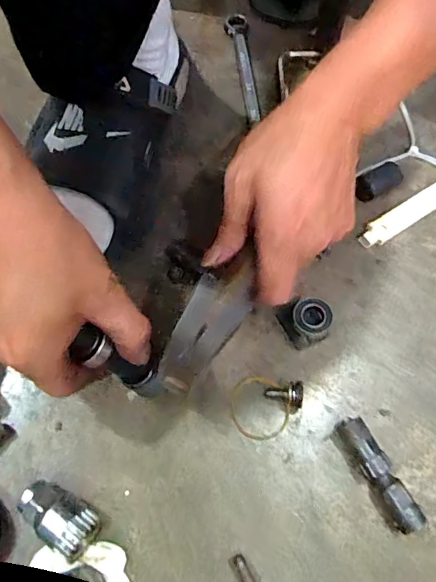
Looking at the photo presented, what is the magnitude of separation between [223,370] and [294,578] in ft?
0.480

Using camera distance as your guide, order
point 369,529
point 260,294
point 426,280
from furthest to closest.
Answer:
point 426,280 > point 369,529 > point 260,294

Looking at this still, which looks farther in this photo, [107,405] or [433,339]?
[433,339]

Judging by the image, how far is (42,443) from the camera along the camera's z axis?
33.0 centimetres

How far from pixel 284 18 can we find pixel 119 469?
0.493 meters

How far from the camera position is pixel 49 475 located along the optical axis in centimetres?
32.2

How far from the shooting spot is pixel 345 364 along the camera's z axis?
1.194 feet

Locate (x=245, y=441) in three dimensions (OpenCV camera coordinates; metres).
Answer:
(0.020, 0.111, 0.336)

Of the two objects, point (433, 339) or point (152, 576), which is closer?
point (152, 576)

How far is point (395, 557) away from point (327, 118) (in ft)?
0.961

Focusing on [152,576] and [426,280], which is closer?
[152,576]

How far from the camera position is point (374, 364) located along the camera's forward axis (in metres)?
0.366

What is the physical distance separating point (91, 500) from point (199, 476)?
0.076m

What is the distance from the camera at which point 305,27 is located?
1.634 feet

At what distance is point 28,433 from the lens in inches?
13.05

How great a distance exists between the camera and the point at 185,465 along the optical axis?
1.075 feet

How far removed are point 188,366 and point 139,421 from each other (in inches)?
2.15

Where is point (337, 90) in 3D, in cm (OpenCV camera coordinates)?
(7.1, -11.9, 27.1)

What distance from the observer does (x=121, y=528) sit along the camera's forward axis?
30.9 centimetres

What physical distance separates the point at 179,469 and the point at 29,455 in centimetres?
10.8

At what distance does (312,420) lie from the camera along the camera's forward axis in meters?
0.345

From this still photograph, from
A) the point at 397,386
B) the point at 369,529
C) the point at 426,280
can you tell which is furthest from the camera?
the point at 426,280

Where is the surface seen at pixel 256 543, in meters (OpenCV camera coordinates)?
(0.026, 0.171, 0.308)
